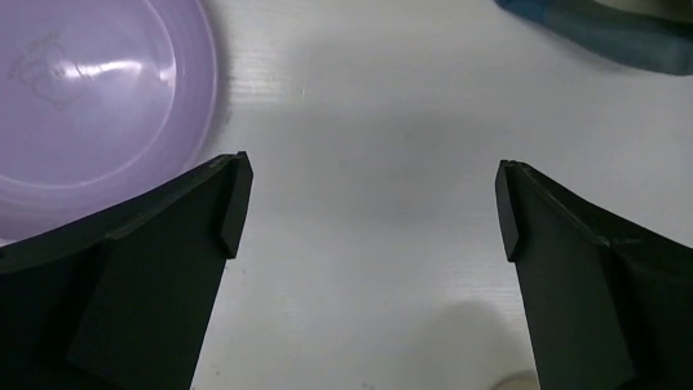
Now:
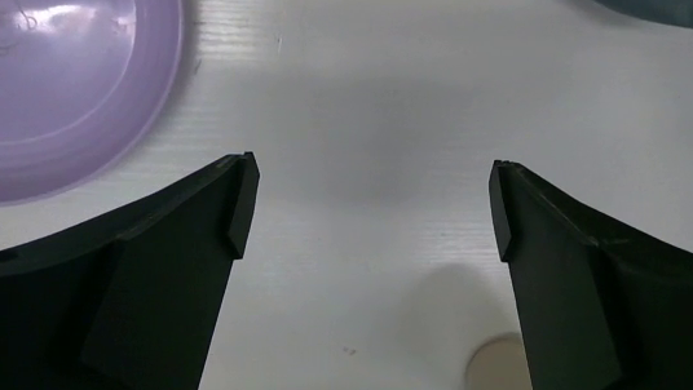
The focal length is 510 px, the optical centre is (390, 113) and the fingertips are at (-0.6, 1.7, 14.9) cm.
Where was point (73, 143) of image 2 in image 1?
[117, 187]
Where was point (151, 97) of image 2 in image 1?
[188, 145]
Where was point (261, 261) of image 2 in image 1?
[283, 296]
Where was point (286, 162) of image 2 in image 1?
[308, 198]
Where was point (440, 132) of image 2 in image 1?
[453, 171]
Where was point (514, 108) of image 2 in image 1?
[522, 149]
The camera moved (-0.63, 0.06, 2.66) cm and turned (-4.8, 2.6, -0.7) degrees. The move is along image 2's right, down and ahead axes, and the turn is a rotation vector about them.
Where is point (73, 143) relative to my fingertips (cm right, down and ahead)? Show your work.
Same point in image 1: (117, 187)
Lens distortion: small, but the shift is too small to rely on once the turn is undone
Depth ≈ 28.5 cm
Right of the camera ≈ -18.0 cm
Down from the camera ≈ 1.7 cm
From the fingertips = (right, down, depth) - fingertips = (-18.0, 1.7, 28.5) - (-0.6, 1.7, 14.9) = (-17.4, 0.0, 13.6) cm
Would the fingertips close on that exact spot? no
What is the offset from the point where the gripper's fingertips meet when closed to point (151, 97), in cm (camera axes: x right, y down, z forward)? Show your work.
Same point in image 1: (188, 145)
Lens distortion: small
Corrected for the turn = (188, 145) rotated by (4.8, -2.6, 0.7) degrees = (161, 100)
Shift in x = 161 - 151 = 10 px
Pixels from centre = 161 - 390 = -229 px
Depth = (focal length · move right - pixels from centre · move ahead) / shift = (510 · (-0.63) - (-229) · 2.66) / 10 = (-321.3 - (-609.14)) / 10 = 287.84 / 10 = 28.8 cm
Right of the camera = (x - centre x) · depth / focal length = (151 - 390) · 28.8 / 510 = -13.5 cm
Down from the camera = (y - centre y) · depth / focal length = (97 - 113) · 28.8 / 510 = -0.9 cm
From the fingertips = (right, down, depth) - fingertips = (-13.5, -0.9, 28.8) - (-0.6, 1.7, 14.9) = (-12.9, -2.6, 13.9) cm
Would the fingertips close on that exact spot? no
